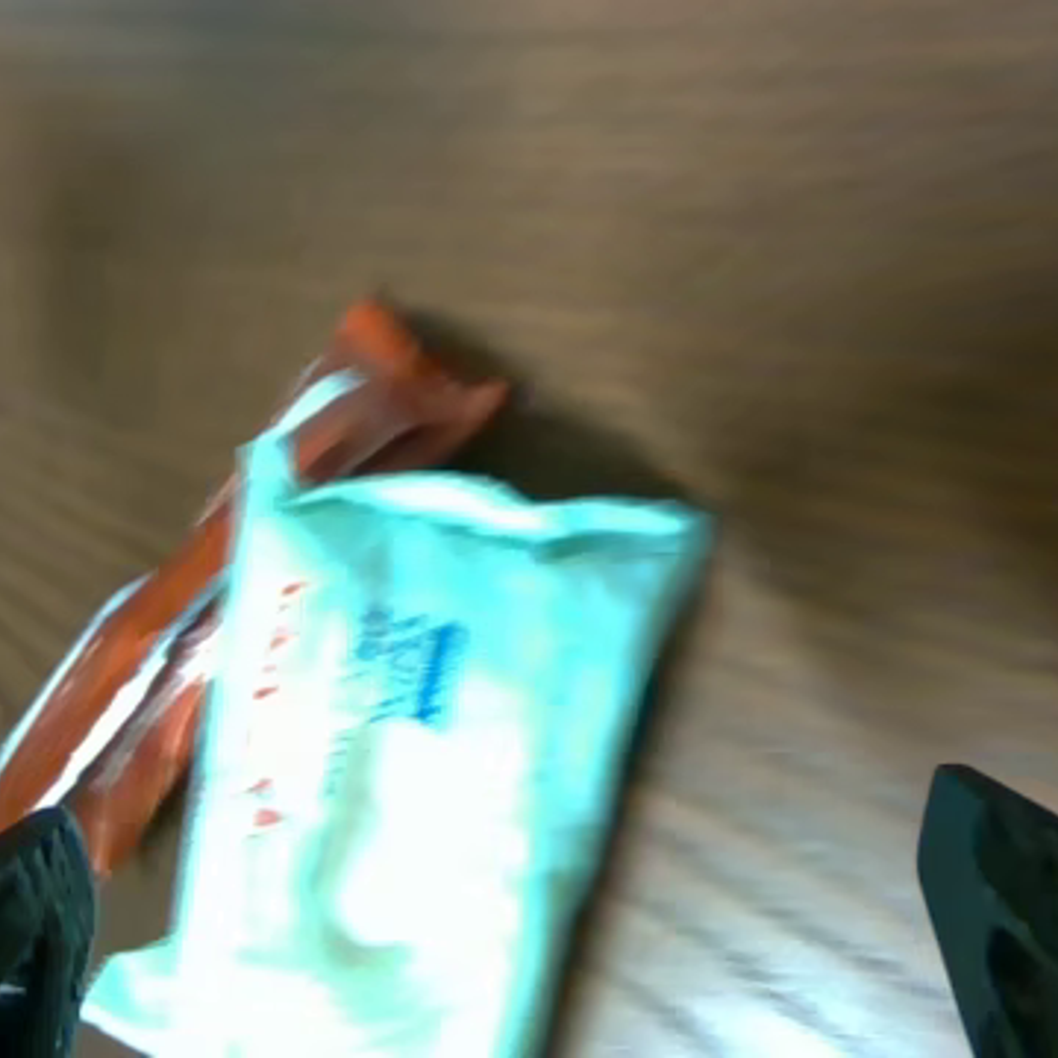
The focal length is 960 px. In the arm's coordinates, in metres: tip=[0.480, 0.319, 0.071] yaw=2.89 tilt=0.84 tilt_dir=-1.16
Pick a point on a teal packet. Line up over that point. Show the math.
Teal packet: at (451, 612)
Going straight down, the gripper lands at: (737, 814)
Offset right in the image ≈ -0.031 m
Offset up in the image ≈ 0.031 m
Image right, in the arm's axes = (cos(yaw), sin(yaw)) = (cos(2.89), sin(2.89)) = (-0.969, 0.249)
Image up, in the arm's axes = (-sin(yaw), cos(yaw)) = (-0.249, -0.969)
Move = offset right × image right + offset up × image up = -0.031 × (-0.969, 0.249) + 0.031 × (-0.249, -0.969) = (0.022, -0.038) m
Target = tip + move = (0.480, 0.319) + (0.022, -0.038) = (0.502, 0.281) m
Length of the move = √(0.022² + (-0.038)²) = 0.044 m
Lined up already (within 0.02 m)? 0.044 ≥ 0.02, so no
